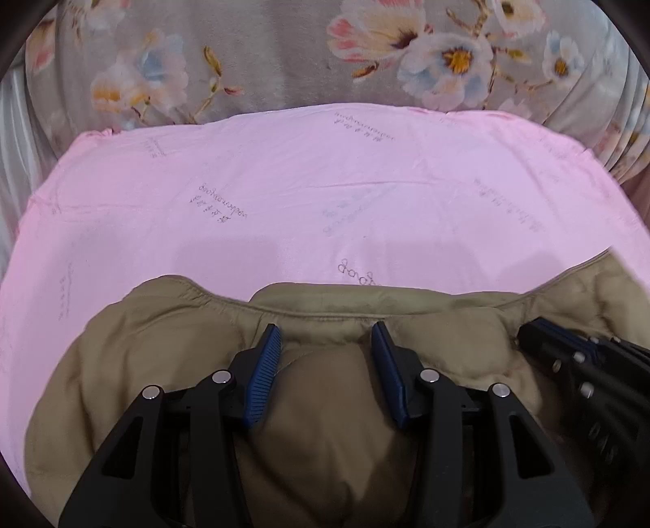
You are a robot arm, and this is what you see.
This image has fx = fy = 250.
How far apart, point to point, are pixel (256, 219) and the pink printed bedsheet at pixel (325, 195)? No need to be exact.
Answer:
3 inches
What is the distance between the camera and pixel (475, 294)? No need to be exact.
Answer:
6 inches
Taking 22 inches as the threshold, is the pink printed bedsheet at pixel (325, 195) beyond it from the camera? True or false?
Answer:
false
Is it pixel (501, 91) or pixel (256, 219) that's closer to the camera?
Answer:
pixel (256, 219)
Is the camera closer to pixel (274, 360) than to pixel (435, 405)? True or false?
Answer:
false
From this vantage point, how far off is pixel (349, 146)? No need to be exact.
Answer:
12 inches
